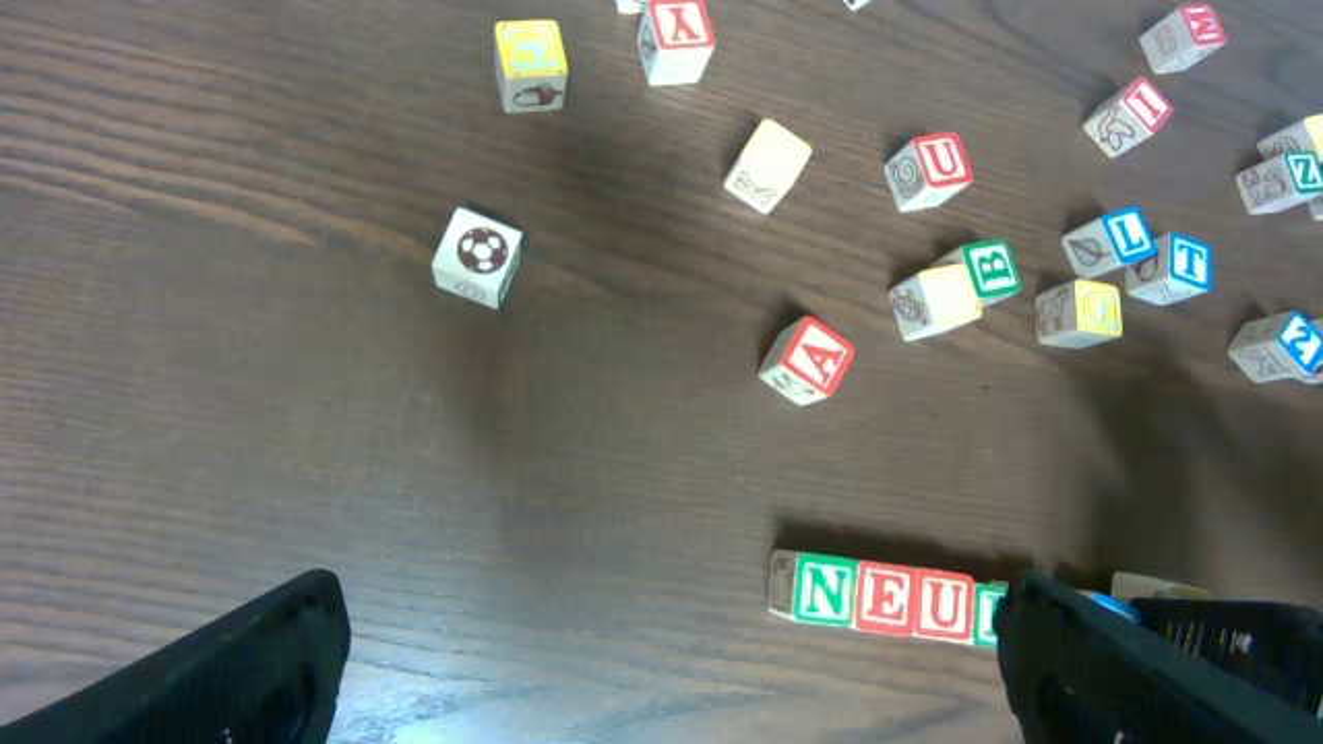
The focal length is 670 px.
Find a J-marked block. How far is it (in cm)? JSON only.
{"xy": [476, 261], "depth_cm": 28.8}
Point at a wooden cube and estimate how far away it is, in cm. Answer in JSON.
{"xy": [530, 48], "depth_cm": 31.5}
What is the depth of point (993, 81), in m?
0.42
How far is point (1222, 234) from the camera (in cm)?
44.1
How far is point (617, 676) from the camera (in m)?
0.30
